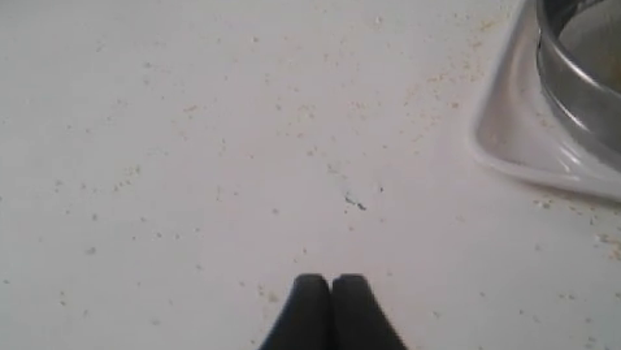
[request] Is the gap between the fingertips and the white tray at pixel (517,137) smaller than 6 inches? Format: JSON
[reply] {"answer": false}
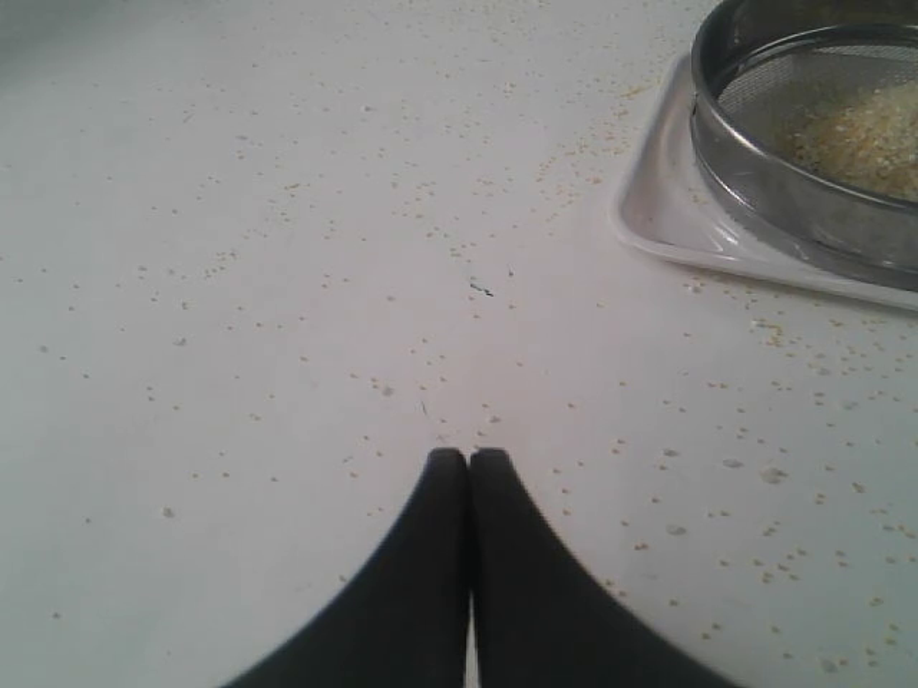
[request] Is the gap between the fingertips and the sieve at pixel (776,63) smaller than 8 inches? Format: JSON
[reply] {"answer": false}
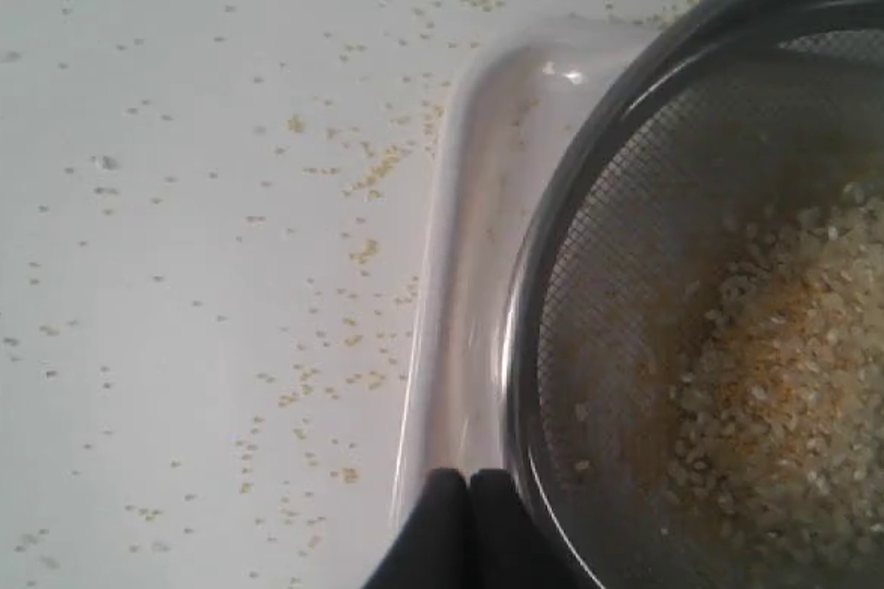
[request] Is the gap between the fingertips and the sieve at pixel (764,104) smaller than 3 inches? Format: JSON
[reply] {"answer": false}
